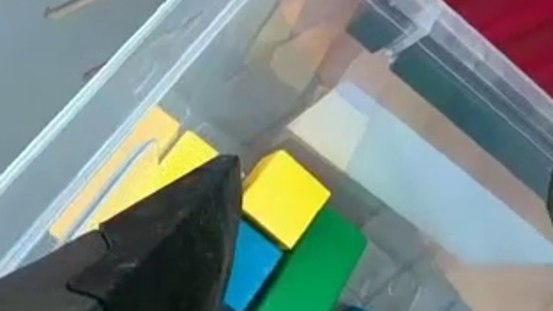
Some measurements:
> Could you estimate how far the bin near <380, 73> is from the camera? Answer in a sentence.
The distance from the camera to the bin near <380, 73> comes out to 17.3 centimetres.
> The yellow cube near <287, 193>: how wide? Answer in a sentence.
The breadth of the yellow cube near <287, 193> is about 3.2 centimetres.
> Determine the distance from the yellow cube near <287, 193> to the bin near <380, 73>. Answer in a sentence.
The vector from the yellow cube near <287, 193> to the bin near <380, 73> has a length of 8.4 centimetres.
